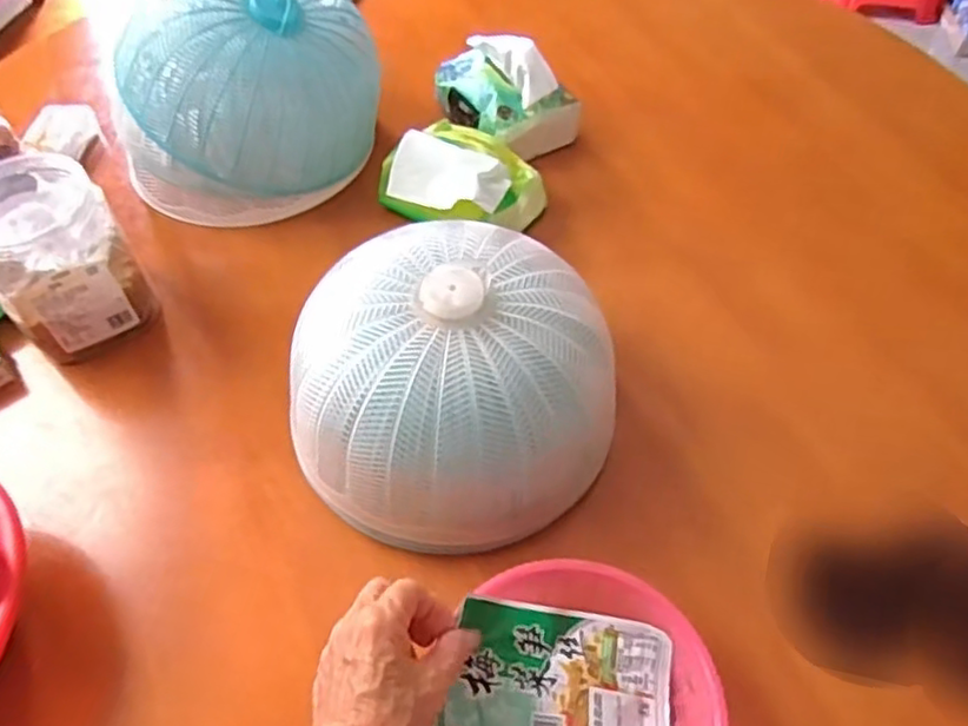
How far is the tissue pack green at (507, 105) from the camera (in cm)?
78.4
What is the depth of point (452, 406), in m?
0.48
